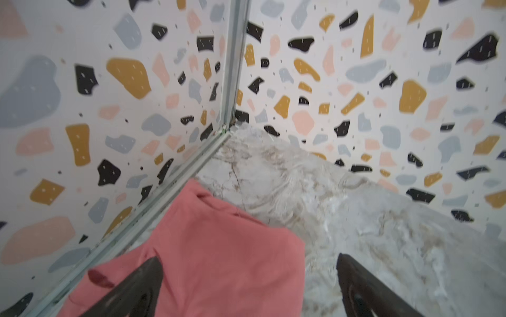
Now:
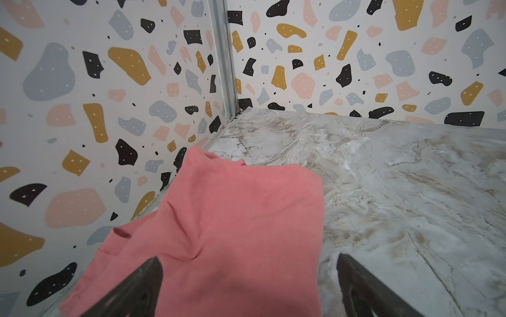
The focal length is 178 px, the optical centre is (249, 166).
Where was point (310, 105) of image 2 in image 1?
[304, 141]
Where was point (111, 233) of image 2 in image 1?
[85, 280]
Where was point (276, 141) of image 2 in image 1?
[267, 179]
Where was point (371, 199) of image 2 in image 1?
hidden
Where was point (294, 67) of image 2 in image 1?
[299, 103]
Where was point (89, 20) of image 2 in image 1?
[90, 26]
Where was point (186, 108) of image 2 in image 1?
[182, 119]
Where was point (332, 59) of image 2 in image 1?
[337, 110]
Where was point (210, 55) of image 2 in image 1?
[219, 62]
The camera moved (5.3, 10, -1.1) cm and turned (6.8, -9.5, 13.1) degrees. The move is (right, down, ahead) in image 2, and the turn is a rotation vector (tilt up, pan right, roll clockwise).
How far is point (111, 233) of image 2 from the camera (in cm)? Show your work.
Same point in image 1: (85, 280)
Lens distortion: small, but non-square pixels can throw off triangulation
Depth ≈ 21.7 cm
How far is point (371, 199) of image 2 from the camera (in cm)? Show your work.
Same point in image 1: hidden, so can't triangulate
Depth ≈ 24.3 cm
